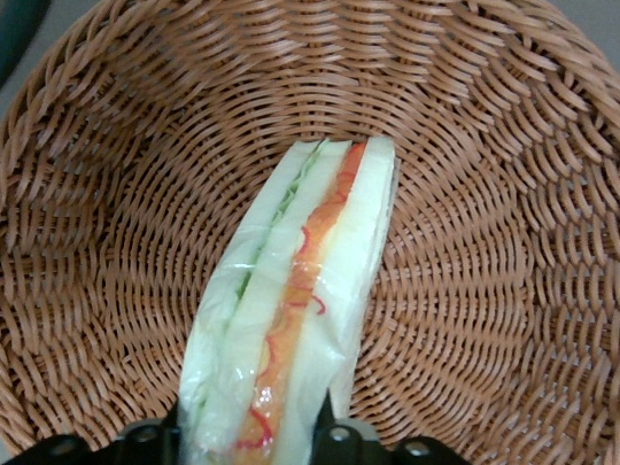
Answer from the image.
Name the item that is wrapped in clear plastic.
A sandwich
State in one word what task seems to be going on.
Grasping
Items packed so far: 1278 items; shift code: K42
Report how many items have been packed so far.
So far, 1278 items have been packed.
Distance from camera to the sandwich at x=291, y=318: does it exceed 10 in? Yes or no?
No.
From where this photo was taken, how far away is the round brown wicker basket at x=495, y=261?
~8.4 in.
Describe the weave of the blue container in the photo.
The woven container is brown, not blue.
